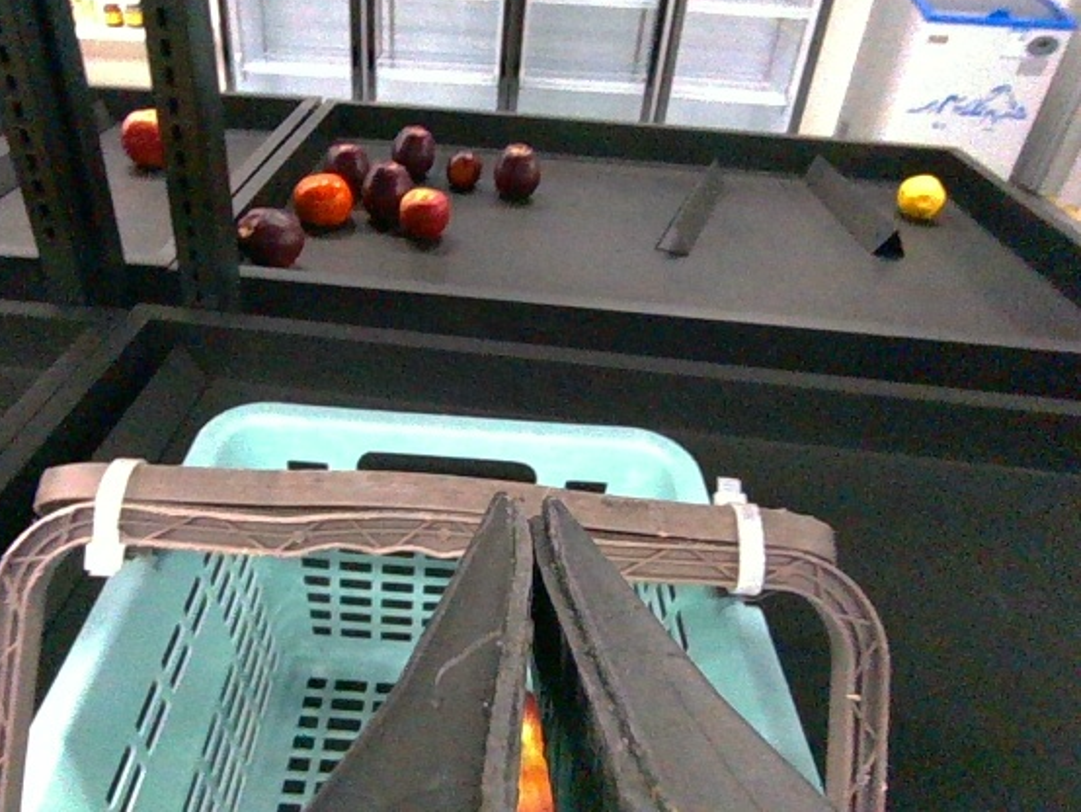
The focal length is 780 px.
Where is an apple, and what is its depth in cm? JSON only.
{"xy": [424, 207], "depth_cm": 115.8}
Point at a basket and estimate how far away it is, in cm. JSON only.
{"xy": [219, 680], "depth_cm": 43.6}
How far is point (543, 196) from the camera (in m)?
1.37
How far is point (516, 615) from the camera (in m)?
0.07
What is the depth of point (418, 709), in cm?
6.5
